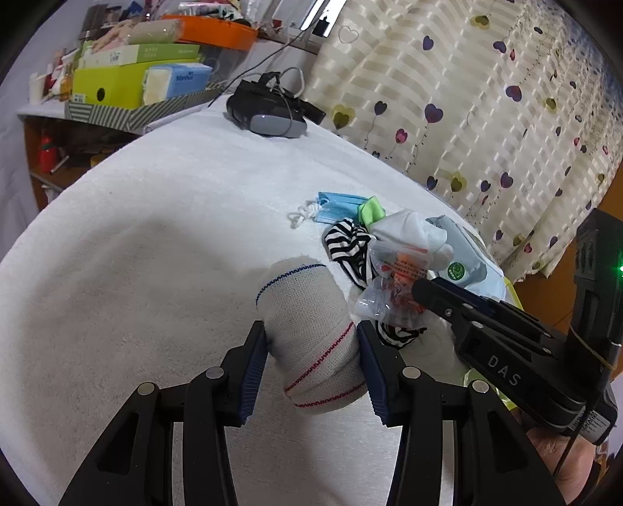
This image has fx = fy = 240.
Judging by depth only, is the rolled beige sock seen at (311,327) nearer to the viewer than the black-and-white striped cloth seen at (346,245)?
yes
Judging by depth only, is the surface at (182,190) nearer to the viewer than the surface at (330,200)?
yes
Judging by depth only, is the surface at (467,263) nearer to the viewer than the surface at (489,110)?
yes
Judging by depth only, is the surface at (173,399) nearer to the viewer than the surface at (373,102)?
yes
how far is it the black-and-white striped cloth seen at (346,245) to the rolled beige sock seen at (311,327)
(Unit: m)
about 0.125 m
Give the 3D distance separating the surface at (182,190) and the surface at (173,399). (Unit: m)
about 0.187 m
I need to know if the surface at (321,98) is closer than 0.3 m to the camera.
no
